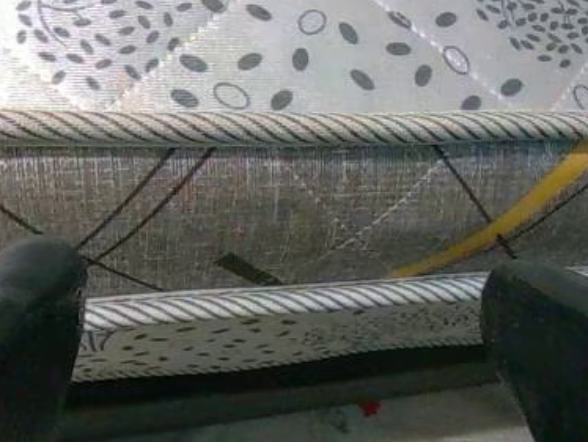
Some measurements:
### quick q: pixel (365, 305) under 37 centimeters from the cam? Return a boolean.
True

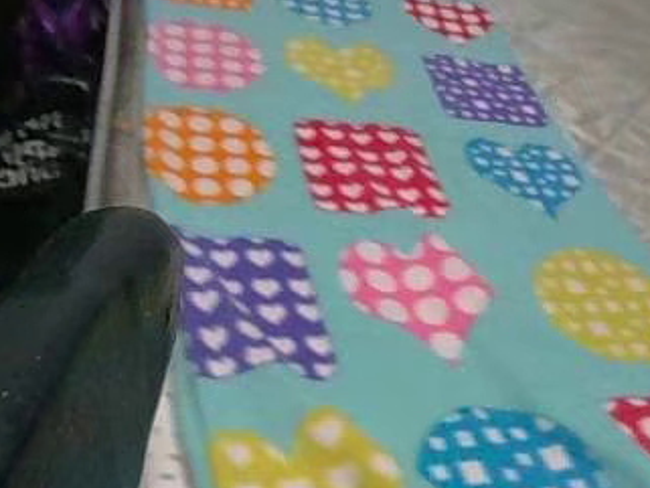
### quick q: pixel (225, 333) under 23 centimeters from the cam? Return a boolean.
False

